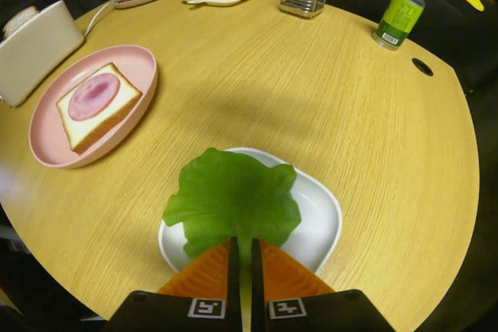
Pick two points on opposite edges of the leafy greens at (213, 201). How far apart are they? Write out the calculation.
Physical span ≈ 10.9 cm
Edge pixels: (163, 210), (291, 189)
Span in pixels = √((291 − 163)² + (210 − 189)²) = 130 px
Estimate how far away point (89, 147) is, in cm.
20.8
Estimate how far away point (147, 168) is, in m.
0.21
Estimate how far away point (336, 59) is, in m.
0.28
